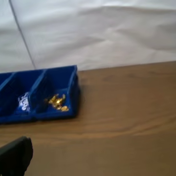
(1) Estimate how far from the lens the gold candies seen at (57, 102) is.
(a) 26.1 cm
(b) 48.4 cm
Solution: (b)
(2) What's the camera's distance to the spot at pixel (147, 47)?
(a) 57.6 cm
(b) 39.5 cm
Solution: (a)
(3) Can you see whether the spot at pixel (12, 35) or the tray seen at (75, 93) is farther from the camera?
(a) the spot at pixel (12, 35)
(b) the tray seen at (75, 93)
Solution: (a)
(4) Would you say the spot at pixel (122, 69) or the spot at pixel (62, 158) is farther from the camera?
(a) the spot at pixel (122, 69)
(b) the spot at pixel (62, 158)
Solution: (a)
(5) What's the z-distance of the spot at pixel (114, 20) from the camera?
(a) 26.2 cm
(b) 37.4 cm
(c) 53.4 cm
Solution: (c)
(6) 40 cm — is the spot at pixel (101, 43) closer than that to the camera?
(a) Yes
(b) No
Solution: (b)
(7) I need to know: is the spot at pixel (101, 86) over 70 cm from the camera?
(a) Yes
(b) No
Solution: (b)
